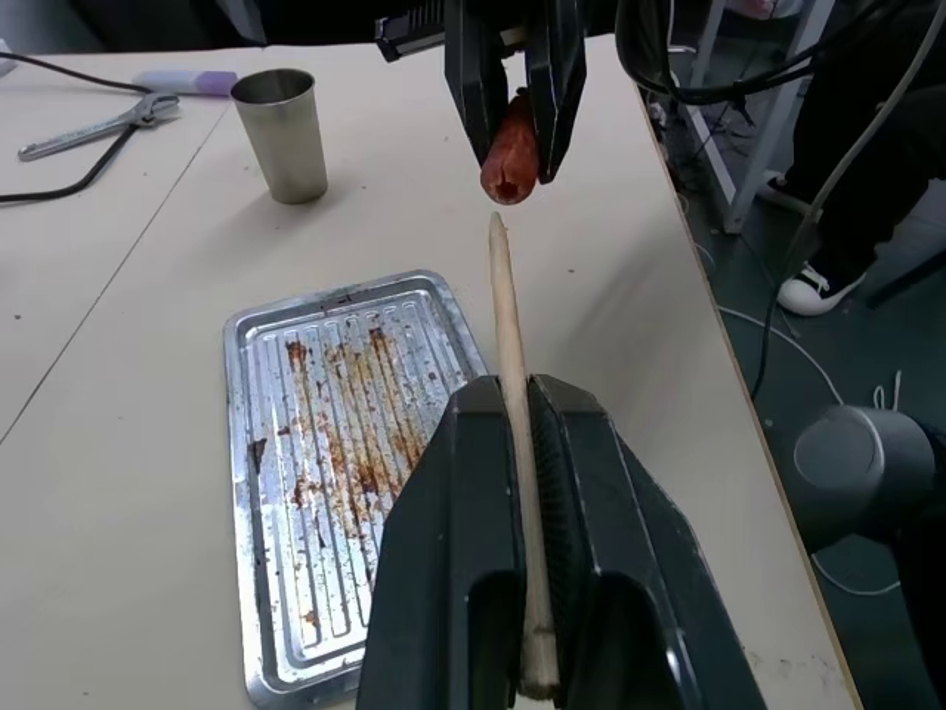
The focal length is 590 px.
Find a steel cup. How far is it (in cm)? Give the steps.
Position in the image: (283, 133)
Endpoints: (270, 69), (288, 203)
Size in pixels = sqrt((288 - 270)^2 + (203 - 69)^2) = 135 px
Actual size: about 9.4 cm
Distance from the camera = focal length * actual size / size in pixels = 590 * 9.4 / 135 = 41.1 cm
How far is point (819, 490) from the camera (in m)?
0.418
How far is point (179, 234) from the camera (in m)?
0.437
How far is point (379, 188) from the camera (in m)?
0.469
